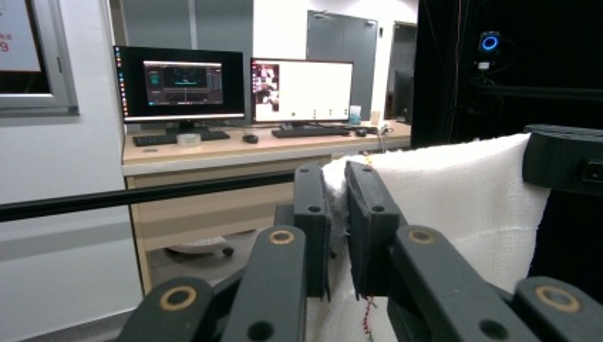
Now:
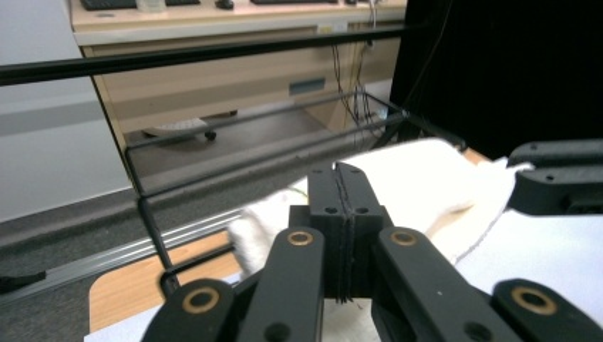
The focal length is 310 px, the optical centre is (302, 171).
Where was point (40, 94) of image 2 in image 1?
[81, 217]
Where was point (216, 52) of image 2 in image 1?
[239, 182]
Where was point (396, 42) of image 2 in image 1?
hidden
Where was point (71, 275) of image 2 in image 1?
out of view
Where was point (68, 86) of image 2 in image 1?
[107, 209]
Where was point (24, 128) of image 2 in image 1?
[59, 247]
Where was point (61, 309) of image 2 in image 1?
out of view
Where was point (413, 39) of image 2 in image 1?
hidden
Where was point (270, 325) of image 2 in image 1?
on the gripper
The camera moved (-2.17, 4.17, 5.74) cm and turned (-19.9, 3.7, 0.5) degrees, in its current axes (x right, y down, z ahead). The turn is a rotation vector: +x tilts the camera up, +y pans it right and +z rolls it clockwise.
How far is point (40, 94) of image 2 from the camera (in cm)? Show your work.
Match in image 1: (81, 217)
Lens distortion: small
With the camera's turn undone = (81, 217) rotated by (19.9, -3.7, -0.5) degrees = (47, 110)
Parallax in y = 110 - 94 = 16 px
Pixels from centre = 110 - 171 = -61 px
Depth = (focal length * move down - pixels from centre * move ahead) / parallax = (310 * 4.17 - (-61) * 5.74) / 16 = (1292.7 - (-350.14)) / 16 = 1642.84 / 16 = 102.7 cm
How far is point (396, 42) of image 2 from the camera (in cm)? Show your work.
Match in image 1: hidden, so can't triangulate
Depth by eye: about 167.7 cm
